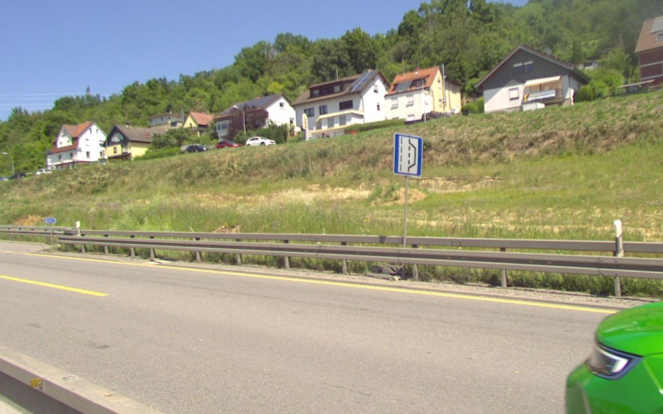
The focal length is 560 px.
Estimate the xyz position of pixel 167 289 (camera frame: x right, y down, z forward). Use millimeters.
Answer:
(-3289, 1622, 11508)

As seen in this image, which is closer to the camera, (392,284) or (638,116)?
(392,284)

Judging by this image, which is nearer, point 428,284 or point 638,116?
point 428,284

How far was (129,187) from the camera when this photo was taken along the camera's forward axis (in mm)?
71038

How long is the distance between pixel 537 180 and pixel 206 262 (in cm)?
1975

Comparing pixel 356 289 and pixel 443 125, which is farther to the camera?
pixel 443 125

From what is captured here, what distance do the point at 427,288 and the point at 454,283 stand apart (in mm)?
724

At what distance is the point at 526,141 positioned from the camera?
141 feet

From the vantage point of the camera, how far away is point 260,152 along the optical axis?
213ft

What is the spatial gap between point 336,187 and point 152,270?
1352 inches

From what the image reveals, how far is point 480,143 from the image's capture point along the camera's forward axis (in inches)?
1801

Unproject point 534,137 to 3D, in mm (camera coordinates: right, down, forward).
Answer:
(15672, -5172, 42550)

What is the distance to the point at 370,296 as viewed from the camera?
1000 centimetres

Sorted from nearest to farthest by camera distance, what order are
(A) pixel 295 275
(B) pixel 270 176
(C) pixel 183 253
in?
(A) pixel 295 275, (C) pixel 183 253, (B) pixel 270 176

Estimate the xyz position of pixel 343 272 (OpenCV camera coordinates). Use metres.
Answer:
(0.30, 1.49, 13.24)

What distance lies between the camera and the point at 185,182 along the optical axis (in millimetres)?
65692

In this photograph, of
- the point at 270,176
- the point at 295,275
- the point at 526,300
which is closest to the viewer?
the point at 526,300

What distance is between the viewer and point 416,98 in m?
72.8

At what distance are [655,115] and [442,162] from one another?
53.4ft

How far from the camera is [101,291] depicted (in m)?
11.4

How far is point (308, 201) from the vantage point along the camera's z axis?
25.1 m

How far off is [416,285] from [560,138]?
3459cm

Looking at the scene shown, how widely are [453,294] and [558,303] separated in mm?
1876
